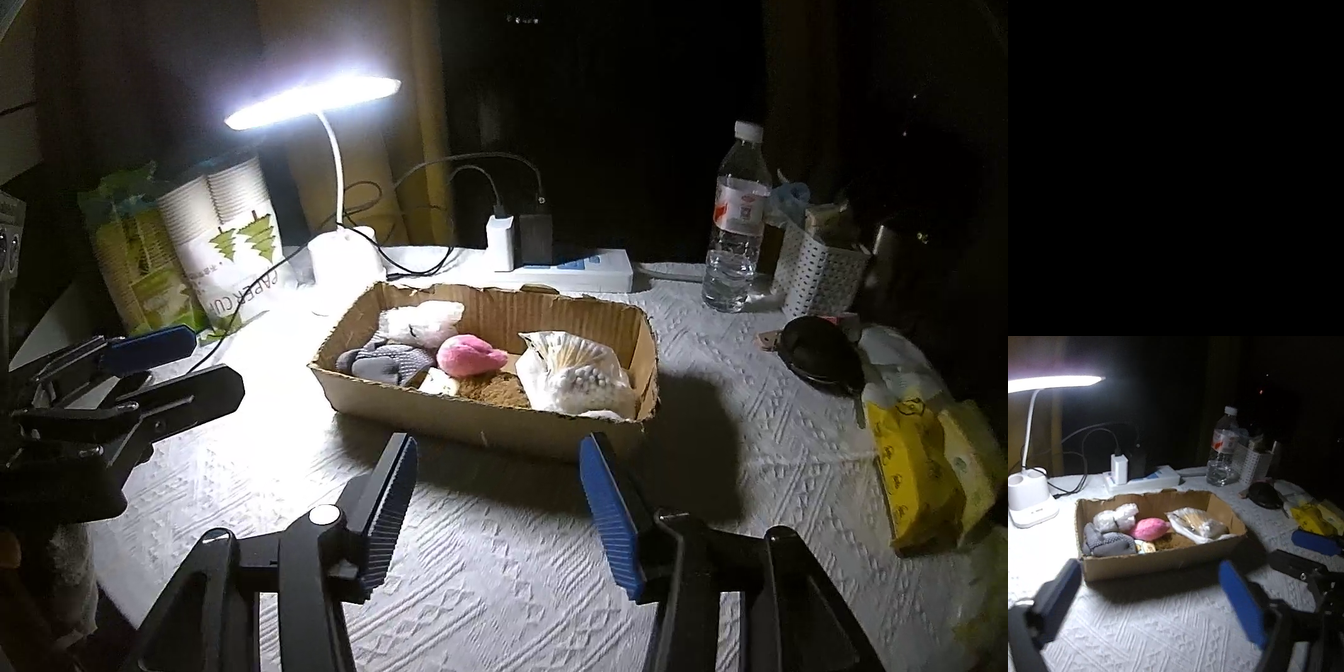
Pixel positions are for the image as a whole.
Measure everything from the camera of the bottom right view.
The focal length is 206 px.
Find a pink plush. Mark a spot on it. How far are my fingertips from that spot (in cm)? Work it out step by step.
Where the fingertips would meet: pixel (1149, 560), depth ≈ 13.1 cm
Pink plush: pixel (1150, 529), depth ≈ 30.9 cm
Forward = object depth − fingertip depth = 30.9 − 13.1 = 17.8 cm
Right of the fingertips ≈ 0.1 cm
Down from the fingertips ≈ -0.2 cm
Total distance = √(forward² + right² + down²) = √(17.8² + 0.1² + (-0.2)²) = 17.8 cm
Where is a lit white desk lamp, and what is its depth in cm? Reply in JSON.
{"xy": [1032, 506], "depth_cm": 37.8}
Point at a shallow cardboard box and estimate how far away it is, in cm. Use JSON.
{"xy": [1168, 563], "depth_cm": 28.8}
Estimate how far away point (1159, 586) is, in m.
0.290
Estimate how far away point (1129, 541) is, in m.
0.294
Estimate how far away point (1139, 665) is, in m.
0.191
